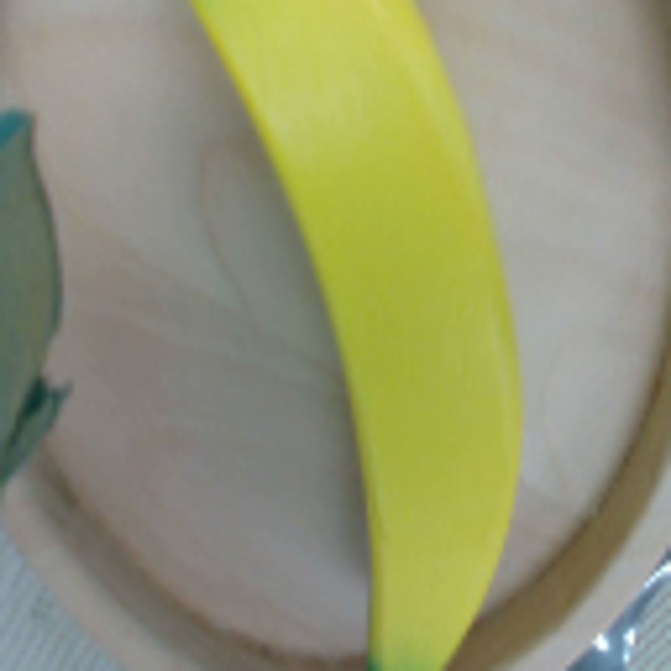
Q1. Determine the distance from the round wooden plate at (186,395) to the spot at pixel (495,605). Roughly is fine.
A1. 6 cm.

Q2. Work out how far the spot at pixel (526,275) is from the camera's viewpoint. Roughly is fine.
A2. 10 cm.

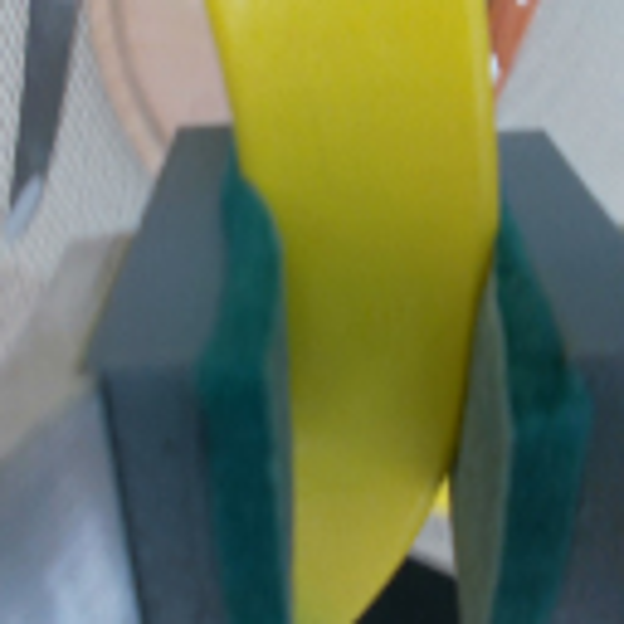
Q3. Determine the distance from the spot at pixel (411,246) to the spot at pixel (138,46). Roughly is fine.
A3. 16 cm.

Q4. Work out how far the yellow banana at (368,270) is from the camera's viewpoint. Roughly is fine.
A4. 6 cm.

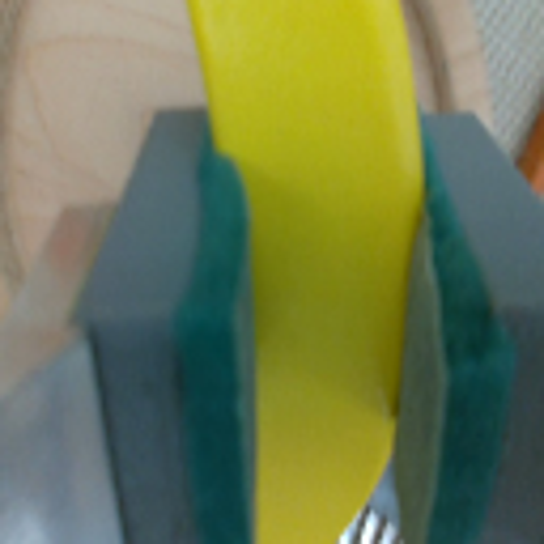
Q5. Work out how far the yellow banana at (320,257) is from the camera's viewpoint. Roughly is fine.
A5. 7 cm.

